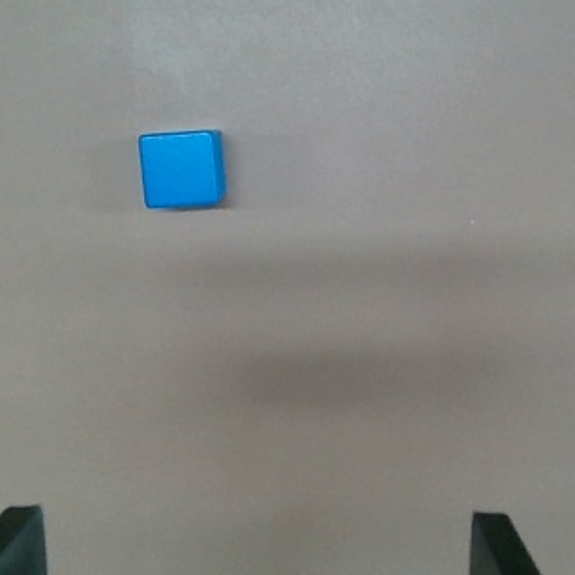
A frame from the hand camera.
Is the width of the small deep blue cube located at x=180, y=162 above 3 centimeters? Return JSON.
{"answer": true}
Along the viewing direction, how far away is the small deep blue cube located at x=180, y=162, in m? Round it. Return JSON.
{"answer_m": 0.49}
